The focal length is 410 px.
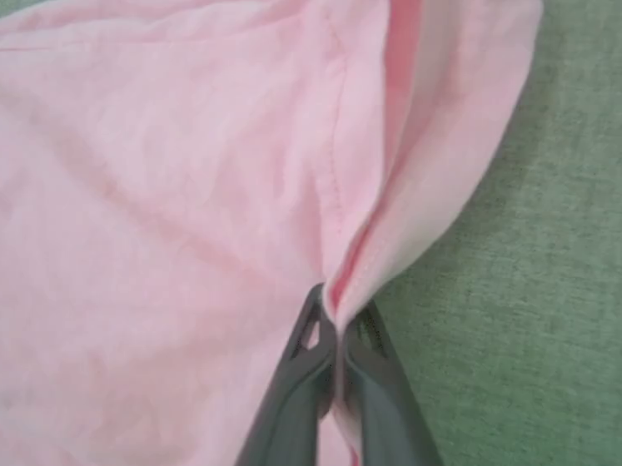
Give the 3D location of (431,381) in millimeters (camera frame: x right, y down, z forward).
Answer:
(33, 41, 110)

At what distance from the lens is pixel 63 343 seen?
14.6 cm

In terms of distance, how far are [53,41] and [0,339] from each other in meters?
0.115

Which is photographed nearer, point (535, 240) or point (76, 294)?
point (535, 240)

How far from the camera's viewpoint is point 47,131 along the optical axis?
161mm

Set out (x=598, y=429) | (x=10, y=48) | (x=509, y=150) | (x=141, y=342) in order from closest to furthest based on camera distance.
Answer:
(x=598, y=429)
(x=509, y=150)
(x=141, y=342)
(x=10, y=48)

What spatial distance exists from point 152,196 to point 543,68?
0.427ft

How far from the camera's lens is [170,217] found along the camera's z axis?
0.140 metres

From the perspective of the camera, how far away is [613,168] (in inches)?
4.19

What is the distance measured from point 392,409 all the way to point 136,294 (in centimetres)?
10.4

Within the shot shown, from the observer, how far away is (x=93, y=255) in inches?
5.81

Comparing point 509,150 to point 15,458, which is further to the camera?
point 15,458

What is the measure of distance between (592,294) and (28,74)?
21.0 centimetres

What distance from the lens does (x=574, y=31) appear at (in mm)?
118

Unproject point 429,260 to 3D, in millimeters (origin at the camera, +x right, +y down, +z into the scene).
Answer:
(34, 8, 115)

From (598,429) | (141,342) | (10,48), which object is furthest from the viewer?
(10,48)

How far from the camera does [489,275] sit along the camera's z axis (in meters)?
0.110

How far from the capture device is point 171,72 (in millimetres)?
146

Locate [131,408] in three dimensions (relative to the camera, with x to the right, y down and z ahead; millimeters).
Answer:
(-58, 56, 134)

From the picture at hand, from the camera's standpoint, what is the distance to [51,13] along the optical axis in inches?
6.64

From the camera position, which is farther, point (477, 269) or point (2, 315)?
point (2, 315)

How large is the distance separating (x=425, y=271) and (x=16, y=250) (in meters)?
0.150

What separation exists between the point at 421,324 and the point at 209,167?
81 mm
